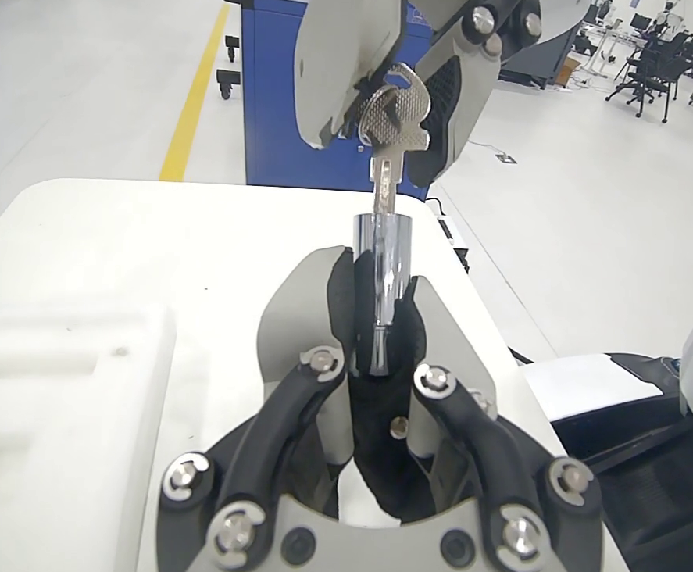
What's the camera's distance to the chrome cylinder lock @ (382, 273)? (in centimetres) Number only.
11.4
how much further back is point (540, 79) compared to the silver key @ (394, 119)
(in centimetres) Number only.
416.4
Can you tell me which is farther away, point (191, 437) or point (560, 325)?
point (560, 325)
